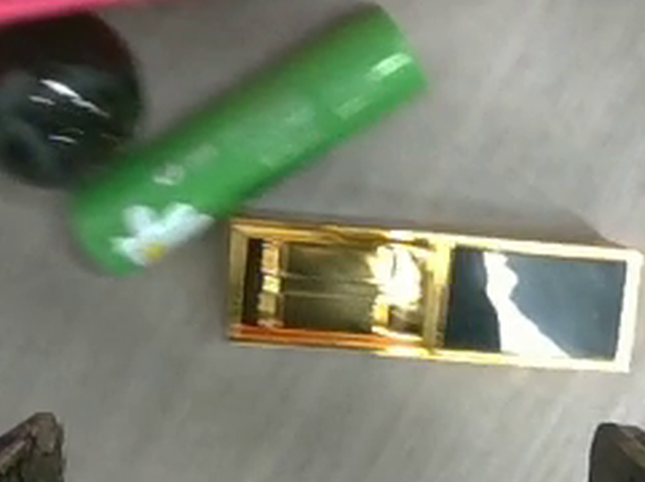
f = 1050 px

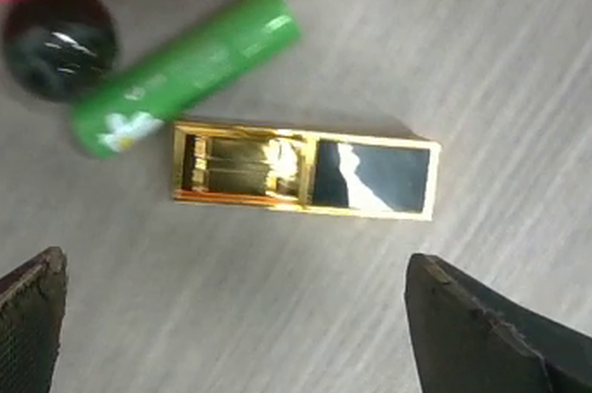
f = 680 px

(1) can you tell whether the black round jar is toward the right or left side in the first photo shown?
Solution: left
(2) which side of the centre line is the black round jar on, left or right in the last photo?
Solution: left
